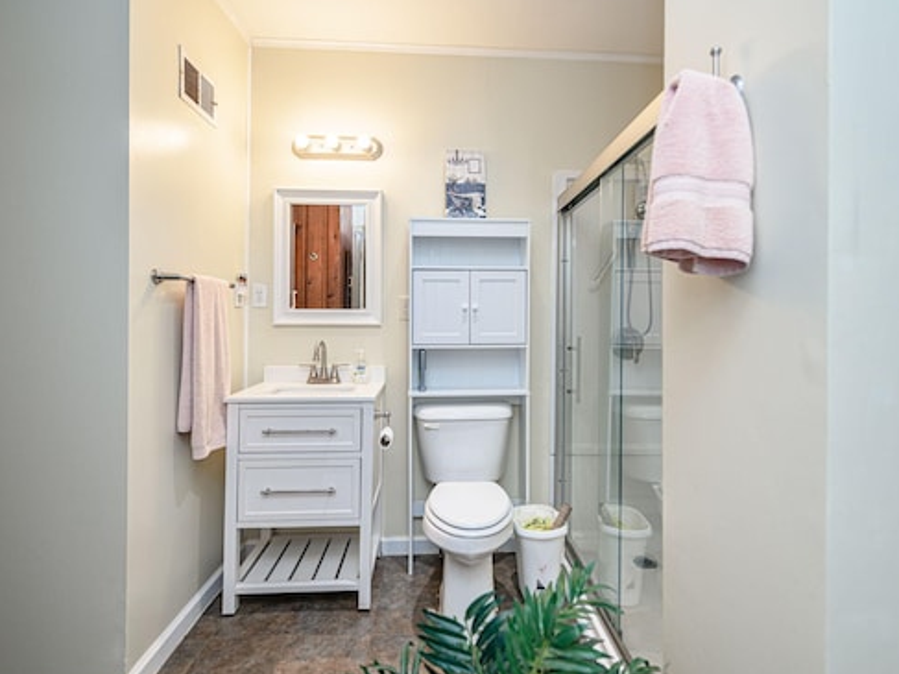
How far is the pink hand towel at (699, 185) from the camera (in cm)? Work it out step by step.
Opposite edges: (718, 76), (693, 272)
Actual span ≈ 32.0 cm
Apparent span = sqrt((718 - 693)^2 + (272 - 76)^2) = 198 px
Focal length ≈ 480 px
Distance = focal length * actual span / apparent span = 480 * 32.0 / 198 = 77.6 cm
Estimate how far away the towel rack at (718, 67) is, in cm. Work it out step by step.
Opposite edges: (711, 47), (744, 95)
Actual span ≈ 10.8 cm
Apparent span = sqrt((744 - 711)^2 + (95 - 47)^2) = 58 px
Distance = focal length * actual span / apparent span = 480 * 10.8 / 58 = 89.4 cm
